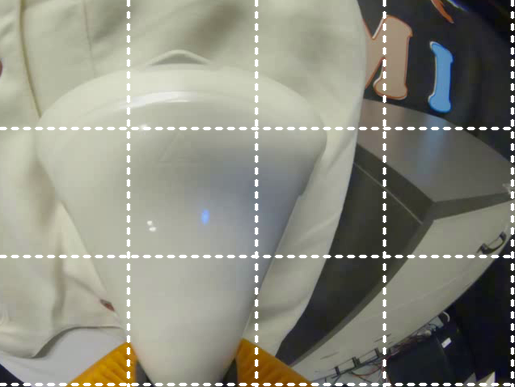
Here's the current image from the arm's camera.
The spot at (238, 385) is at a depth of 3 inches.
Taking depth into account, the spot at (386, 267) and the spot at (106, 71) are 7 inches apart.
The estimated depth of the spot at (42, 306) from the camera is 5 inches.
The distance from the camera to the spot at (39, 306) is 5 inches.
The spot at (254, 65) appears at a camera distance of 4 inches.
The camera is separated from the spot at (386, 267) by 6 inches.
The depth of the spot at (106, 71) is 3 inches.
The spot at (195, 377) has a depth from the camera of 3 inches.
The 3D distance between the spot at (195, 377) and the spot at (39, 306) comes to 5 inches.
